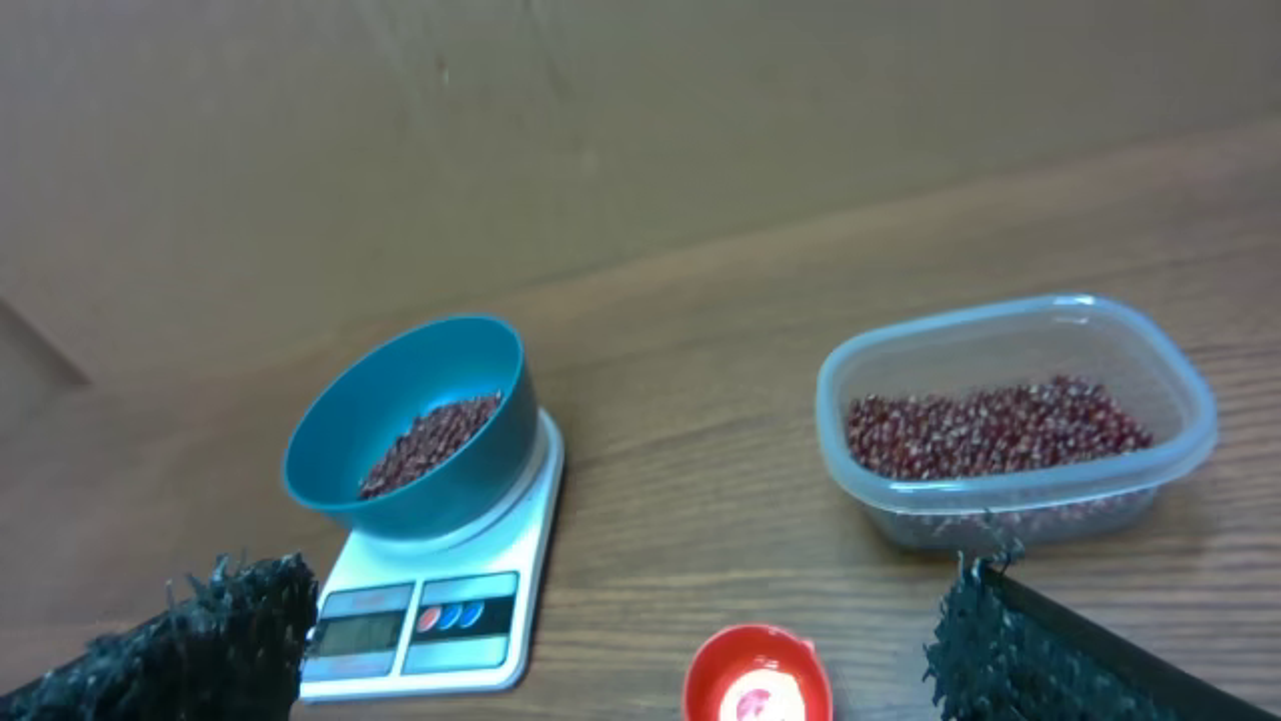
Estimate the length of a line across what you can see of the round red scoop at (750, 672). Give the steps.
Real size ≈ 6.0 cm
Endpoints: (687, 672), (825, 672)
Size in pixels = 825 - 687 = 138 px
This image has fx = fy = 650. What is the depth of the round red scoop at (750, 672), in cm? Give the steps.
Distance = focal length * real size / size in pixels = 650 * 6.0 / 138 = 28.3 cm
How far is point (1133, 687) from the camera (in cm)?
6.1
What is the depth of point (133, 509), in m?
0.624
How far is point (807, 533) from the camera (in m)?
0.364
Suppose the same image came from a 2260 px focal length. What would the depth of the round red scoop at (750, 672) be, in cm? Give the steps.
Distance = focal length * real size / size in pixels = 2260 * 6.0 / 138 = 98.3 cm
